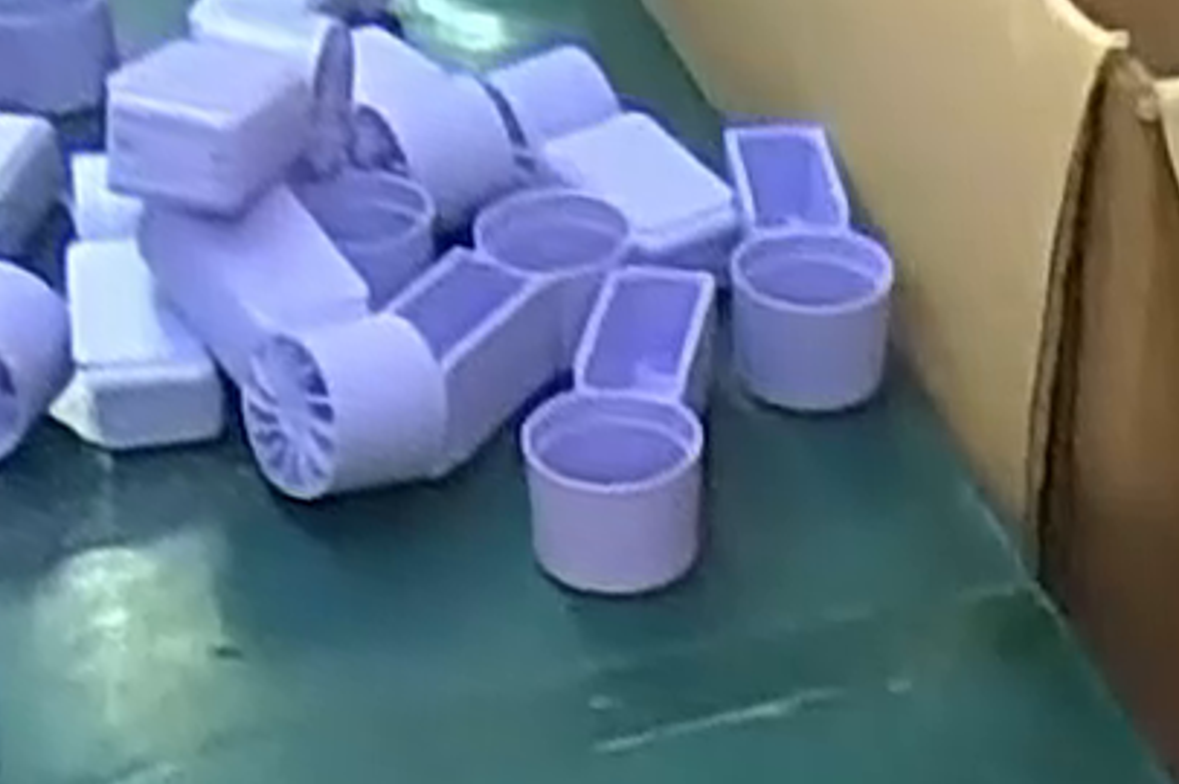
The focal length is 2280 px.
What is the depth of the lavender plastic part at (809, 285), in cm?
60.3
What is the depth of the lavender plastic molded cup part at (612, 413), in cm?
54.9
